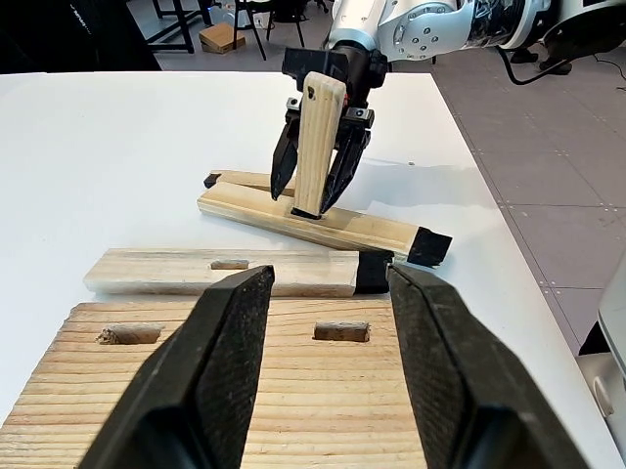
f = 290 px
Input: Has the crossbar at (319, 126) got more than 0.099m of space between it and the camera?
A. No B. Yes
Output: B
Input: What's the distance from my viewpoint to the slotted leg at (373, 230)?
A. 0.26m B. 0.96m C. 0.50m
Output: A
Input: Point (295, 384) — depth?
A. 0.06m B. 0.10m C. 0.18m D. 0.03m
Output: C
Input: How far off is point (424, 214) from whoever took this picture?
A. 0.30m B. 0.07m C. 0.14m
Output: A
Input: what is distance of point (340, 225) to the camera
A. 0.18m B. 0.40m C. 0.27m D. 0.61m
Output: C
